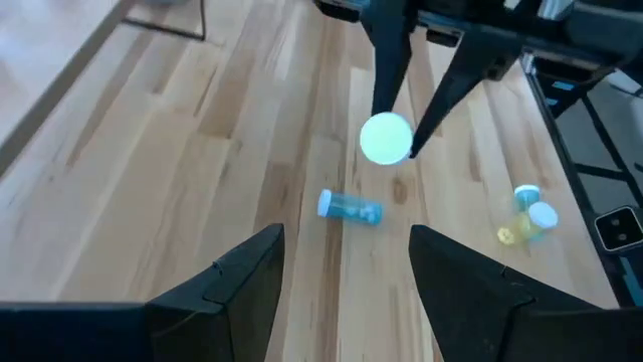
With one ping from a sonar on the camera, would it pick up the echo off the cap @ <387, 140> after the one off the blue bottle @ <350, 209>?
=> no
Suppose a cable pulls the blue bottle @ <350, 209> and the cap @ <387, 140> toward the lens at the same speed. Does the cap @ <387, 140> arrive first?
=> yes
